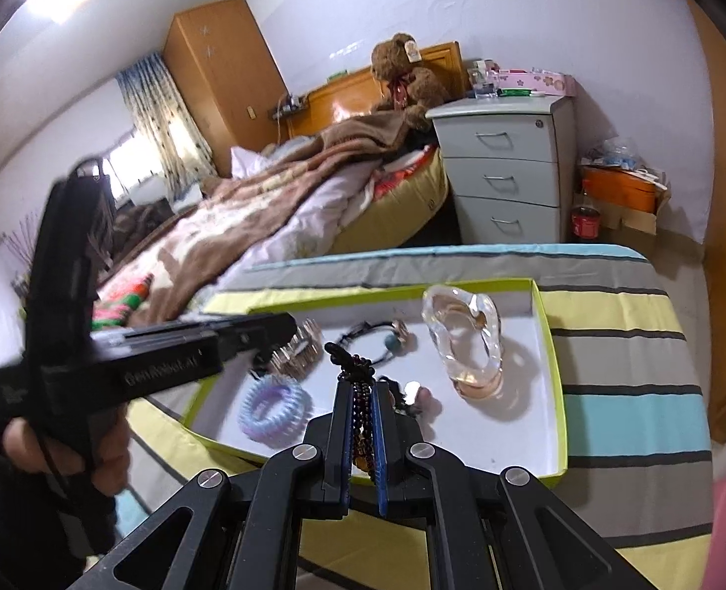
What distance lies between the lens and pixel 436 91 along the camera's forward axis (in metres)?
0.925

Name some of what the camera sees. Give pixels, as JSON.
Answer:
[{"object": "dark bead bracelet", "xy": [359, 374]}, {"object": "pastel coil hair tie", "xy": [275, 404]}]

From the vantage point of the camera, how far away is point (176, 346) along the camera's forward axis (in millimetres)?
105

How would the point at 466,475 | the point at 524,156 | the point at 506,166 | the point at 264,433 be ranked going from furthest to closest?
the point at 506,166
the point at 524,156
the point at 264,433
the point at 466,475

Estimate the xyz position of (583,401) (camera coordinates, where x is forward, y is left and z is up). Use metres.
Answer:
(0.153, -0.145, -0.067)

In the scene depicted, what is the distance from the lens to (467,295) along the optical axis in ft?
0.699

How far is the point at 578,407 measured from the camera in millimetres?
152

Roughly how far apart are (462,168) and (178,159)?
247.3 centimetres

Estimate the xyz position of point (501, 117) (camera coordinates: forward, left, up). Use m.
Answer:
(0.682, -0.381, 0.499)

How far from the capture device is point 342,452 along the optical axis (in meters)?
0.074

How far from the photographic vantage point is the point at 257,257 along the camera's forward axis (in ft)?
2.119

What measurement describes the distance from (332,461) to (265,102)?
2.416 meters

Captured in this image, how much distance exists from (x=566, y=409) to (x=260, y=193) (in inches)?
52.03

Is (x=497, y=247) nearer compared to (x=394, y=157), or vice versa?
(x=497, y=247)

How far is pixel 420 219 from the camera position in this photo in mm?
956

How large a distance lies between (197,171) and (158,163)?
15.33 inches

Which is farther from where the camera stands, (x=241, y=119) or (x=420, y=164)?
(x=241, y=119)

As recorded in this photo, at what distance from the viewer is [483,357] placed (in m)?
0.210
